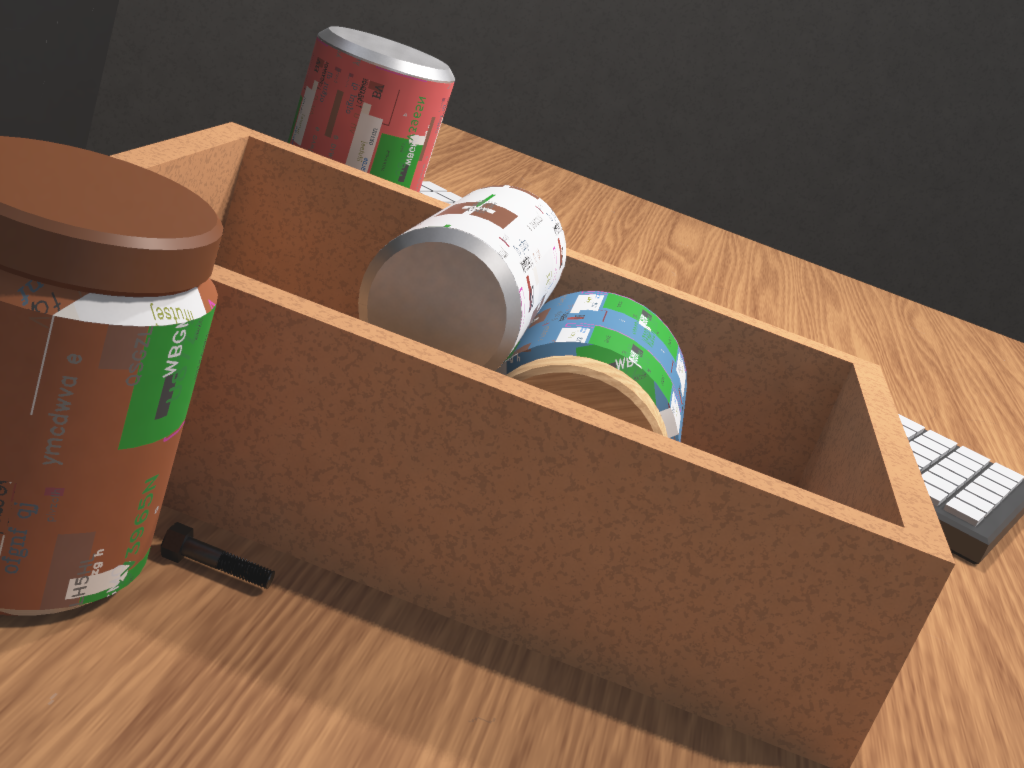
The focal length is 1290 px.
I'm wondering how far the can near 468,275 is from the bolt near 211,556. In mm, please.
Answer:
115
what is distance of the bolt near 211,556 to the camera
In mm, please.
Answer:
371
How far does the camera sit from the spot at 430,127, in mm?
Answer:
596
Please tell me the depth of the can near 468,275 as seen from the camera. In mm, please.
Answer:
404
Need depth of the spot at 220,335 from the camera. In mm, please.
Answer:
380
